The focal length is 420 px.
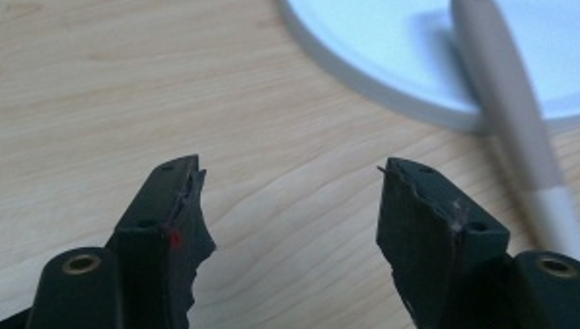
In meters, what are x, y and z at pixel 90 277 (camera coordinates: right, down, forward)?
(-0.032, 0.018, 0.064)

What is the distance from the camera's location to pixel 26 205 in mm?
154

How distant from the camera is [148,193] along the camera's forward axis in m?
0.08

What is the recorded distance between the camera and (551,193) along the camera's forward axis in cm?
17.2

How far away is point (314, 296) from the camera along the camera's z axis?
0.15 m

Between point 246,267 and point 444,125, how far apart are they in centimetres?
12.0

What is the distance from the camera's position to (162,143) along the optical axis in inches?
7.11

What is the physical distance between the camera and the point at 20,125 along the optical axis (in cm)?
17.5

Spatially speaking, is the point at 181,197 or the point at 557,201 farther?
the point at 557,201

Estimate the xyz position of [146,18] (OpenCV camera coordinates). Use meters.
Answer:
(-0.079, -0.080, 0.228)

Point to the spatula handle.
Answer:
[510, 98]

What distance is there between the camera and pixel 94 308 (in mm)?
57

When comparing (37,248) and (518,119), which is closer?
(37,248)

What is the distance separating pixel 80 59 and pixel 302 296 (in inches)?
6.16

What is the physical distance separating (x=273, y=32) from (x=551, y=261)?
193 mm

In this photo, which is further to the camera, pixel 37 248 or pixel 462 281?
pixel 37 248

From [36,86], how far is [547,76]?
0.25 meters

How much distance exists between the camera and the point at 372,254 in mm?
165
